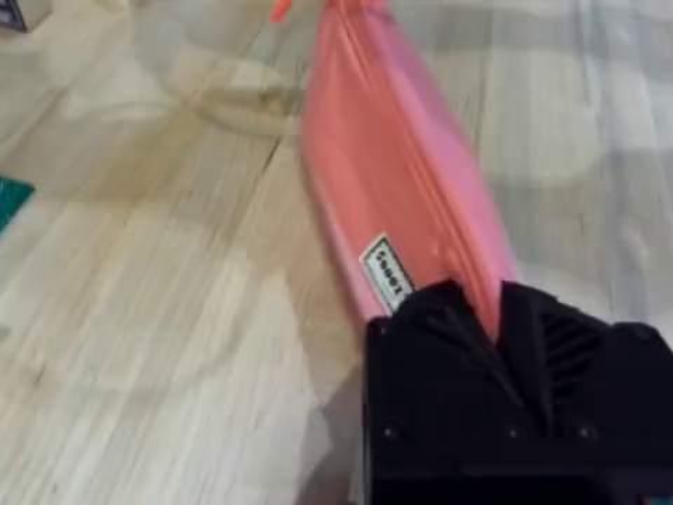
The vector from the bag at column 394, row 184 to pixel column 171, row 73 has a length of 221 mm.
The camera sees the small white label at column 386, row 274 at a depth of 208 mm.
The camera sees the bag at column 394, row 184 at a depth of 207 mm.
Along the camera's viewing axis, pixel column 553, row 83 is 424 mm out.
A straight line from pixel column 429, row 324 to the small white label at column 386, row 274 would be 48 mm long.
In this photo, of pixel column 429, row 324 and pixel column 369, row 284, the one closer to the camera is pixel column 429, row 324.
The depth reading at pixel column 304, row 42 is 400 mm.
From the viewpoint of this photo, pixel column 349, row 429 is 237 mm away.
